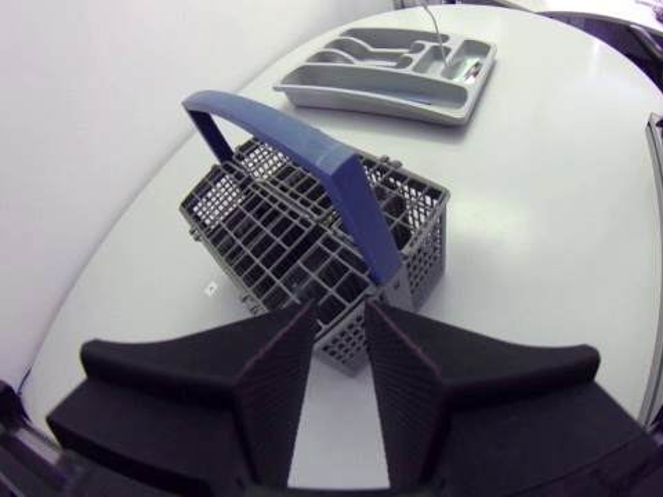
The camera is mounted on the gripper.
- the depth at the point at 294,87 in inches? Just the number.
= 19.4
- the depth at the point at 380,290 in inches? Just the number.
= 7.7
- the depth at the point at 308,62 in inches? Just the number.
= 22.0
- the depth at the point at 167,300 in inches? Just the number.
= 15.7
